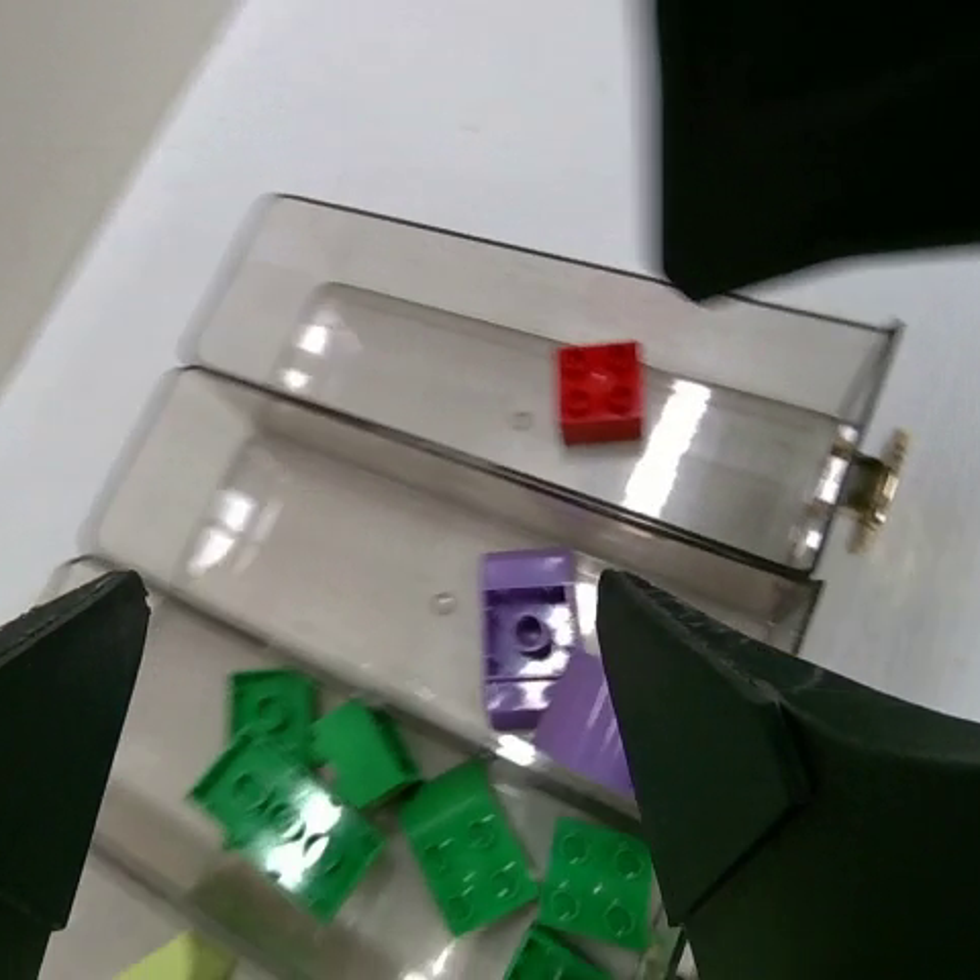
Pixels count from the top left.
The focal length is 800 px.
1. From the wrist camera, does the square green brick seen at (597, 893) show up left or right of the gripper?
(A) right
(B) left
A
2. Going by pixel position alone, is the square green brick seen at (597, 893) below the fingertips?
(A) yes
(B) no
A
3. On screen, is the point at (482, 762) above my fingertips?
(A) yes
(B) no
B
